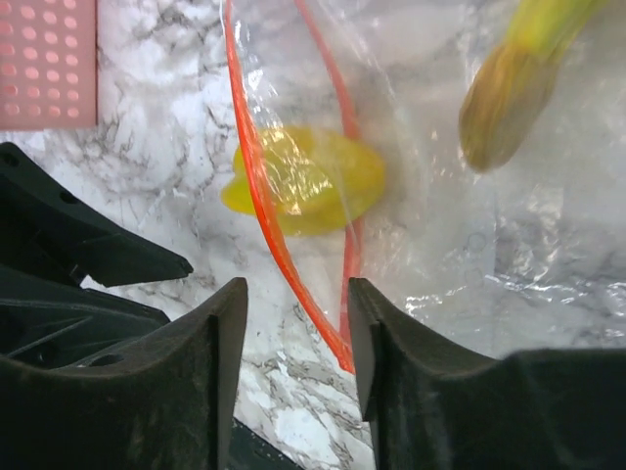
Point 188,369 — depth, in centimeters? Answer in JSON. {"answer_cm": 7.7}
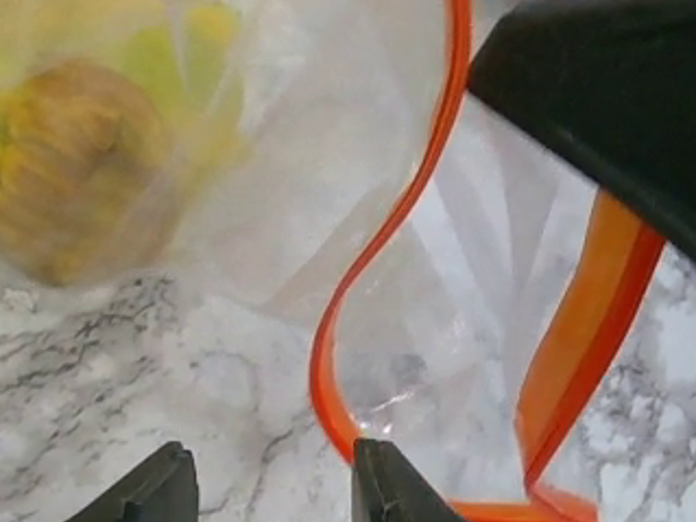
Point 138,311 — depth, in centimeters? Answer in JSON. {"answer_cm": 28.8}
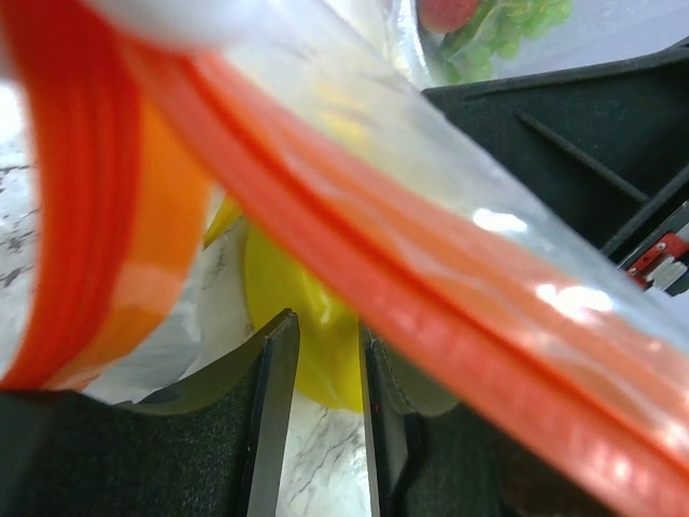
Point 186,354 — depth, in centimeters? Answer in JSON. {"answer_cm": 14.5}
